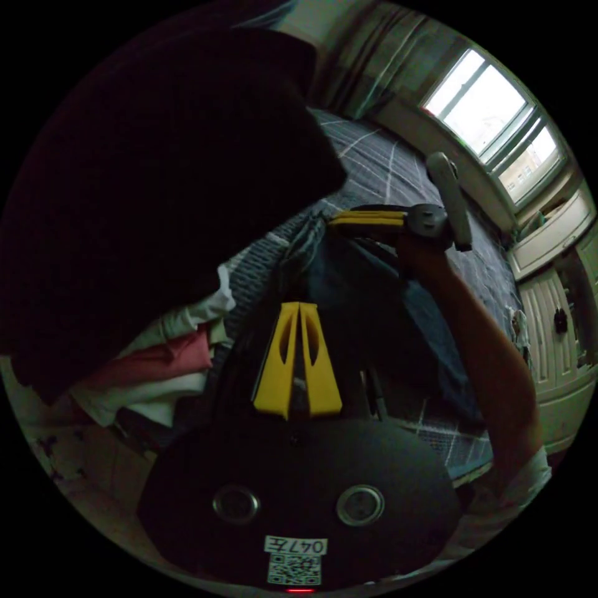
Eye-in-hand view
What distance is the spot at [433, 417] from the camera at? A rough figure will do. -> 30 centimetres.
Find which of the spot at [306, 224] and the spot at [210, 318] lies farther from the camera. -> The spot at [306, 224].
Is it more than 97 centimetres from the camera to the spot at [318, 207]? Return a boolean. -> False
